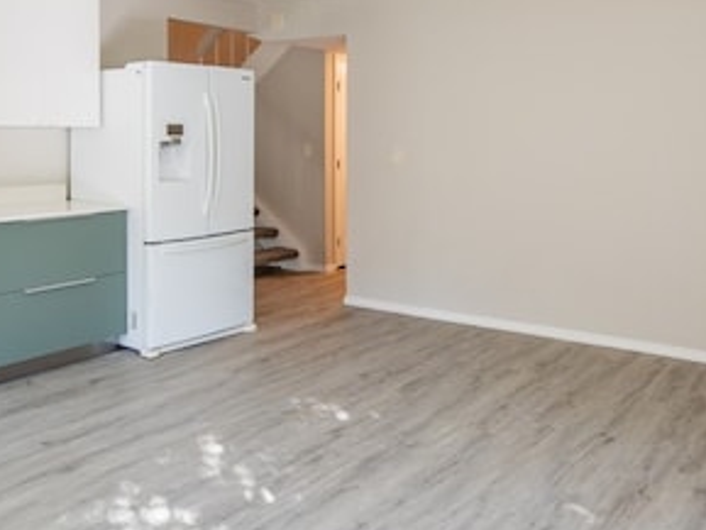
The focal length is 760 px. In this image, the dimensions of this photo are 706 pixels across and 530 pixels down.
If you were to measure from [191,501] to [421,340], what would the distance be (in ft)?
8.06

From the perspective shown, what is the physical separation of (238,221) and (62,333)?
4.36 ft

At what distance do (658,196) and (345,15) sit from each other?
2.64m

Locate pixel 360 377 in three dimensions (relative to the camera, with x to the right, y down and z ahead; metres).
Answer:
(0.03, 0.60, 4.30)

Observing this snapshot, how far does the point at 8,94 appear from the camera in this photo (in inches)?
158

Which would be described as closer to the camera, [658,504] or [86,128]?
[658,504]

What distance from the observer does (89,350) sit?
4.55 metres

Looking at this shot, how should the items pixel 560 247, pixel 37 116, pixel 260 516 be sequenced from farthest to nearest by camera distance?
pixel 560 247
pixel 37 116
pixel 260 516

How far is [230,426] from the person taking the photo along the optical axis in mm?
3563

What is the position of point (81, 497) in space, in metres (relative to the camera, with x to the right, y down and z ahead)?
(-1.00, 0.83, 2.87)

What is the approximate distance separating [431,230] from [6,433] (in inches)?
125

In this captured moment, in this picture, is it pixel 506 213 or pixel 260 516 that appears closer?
pixel 260 516

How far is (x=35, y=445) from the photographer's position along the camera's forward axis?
3.30 meters

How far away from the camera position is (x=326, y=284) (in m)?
6.84

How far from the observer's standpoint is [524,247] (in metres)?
5.19

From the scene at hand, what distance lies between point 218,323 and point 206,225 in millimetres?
640

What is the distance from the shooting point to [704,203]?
4500 millimetres

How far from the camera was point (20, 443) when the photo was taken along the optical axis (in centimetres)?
332

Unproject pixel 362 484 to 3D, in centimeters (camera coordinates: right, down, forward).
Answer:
(3, 82, 303)

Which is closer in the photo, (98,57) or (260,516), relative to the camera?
(260,516)

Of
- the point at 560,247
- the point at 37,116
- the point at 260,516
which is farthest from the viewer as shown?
the point at 560,247

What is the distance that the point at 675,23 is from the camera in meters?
4.42

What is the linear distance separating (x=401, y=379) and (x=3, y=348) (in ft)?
6.86
